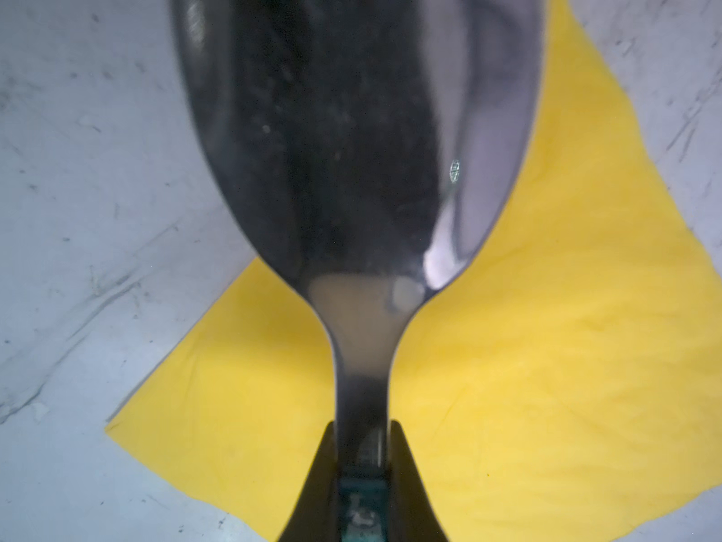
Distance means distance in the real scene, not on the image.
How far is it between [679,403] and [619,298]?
53mm

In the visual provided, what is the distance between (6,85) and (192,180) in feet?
0.173

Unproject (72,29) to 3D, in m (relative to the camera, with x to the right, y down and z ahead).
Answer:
(-0.075, -0.059, 0.080)

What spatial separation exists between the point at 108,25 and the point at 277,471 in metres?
0.151

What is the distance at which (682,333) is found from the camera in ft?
0.346

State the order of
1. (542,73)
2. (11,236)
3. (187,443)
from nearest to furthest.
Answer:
(542,73)
(11,236)
(187,443)

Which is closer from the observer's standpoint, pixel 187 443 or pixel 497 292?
pixel 497 292

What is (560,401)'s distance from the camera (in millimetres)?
116

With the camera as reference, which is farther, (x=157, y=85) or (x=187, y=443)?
(x=187, y=443)

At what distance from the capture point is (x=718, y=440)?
0.399ft

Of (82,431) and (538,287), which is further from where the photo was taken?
(82,431)

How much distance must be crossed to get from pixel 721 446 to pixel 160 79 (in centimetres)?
23.6

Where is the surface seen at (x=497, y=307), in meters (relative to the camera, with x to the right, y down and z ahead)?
(0.046, 0.012, 0.104)

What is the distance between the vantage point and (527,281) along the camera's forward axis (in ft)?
0.328

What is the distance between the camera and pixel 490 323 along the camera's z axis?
10.6 centimetres

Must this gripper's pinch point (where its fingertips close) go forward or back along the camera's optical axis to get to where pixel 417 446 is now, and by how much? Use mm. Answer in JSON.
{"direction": "forward", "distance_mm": 31}

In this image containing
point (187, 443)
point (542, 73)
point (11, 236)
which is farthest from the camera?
point (187, 443)

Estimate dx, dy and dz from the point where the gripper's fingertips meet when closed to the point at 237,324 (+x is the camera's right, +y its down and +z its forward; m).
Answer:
(-0.044, -0.032, 0.014)

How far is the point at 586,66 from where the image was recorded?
80 millimetres

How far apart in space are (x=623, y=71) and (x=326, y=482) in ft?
0.408

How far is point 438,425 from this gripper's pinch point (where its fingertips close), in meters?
0.042

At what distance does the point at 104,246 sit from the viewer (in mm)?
100

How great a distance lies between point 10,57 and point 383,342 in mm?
123

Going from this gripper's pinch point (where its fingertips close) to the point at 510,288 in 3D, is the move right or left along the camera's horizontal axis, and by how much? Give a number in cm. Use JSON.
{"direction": "right", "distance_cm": 4.9}

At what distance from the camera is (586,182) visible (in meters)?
0.089

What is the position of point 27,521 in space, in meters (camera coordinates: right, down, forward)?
(-0.159, 0.111, 0.148)

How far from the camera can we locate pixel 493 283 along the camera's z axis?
0.100m
